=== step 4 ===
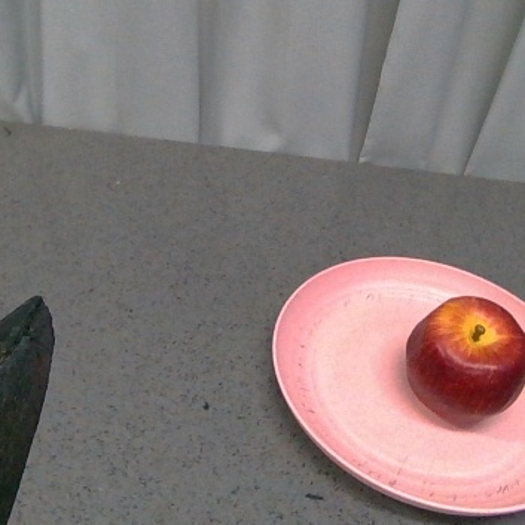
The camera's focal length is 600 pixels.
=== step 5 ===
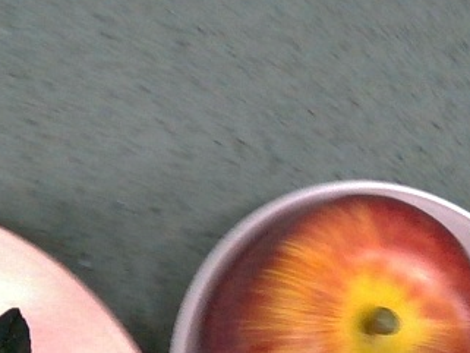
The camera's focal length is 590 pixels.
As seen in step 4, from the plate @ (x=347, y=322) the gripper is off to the left.
